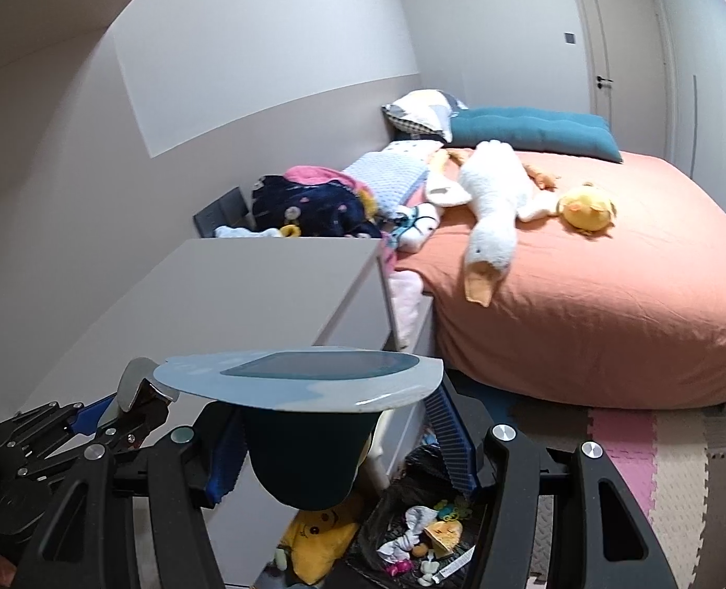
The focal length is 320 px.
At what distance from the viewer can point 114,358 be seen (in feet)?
1.211

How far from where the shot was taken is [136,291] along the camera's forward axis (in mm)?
522

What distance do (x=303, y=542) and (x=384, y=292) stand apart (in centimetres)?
67.8

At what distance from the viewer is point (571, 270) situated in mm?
732

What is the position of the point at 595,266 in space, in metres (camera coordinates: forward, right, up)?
(0.721, 0.651, 0.076)

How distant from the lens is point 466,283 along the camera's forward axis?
753mm

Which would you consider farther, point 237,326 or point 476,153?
point 476,153

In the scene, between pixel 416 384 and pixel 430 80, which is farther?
pixel 430 80

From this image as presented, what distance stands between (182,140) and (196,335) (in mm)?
517

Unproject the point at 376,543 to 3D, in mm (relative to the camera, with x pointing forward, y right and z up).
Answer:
(628, 46, -627)

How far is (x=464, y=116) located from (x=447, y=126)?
0.605ft

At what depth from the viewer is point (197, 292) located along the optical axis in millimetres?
460

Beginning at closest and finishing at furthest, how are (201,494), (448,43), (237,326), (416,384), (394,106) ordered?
(201,494), (416,384), (237,326), (394,106), (448,43)

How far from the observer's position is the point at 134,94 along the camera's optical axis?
0.453m

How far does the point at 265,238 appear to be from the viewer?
55.9cm

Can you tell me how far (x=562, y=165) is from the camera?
1284 millimetres

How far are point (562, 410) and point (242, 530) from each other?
1.017 meters

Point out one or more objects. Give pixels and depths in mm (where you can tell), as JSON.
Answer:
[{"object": "orange sheet", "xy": [604, 284], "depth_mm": 672}, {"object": "pale blue peel-off lid", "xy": [306, 372]}, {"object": "white goose plush", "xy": [494, 211], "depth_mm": 860}, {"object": "black-lined trash bin", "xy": [421, 539], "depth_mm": 657}, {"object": "yellow duck plush", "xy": [588, 211], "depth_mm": 809}]
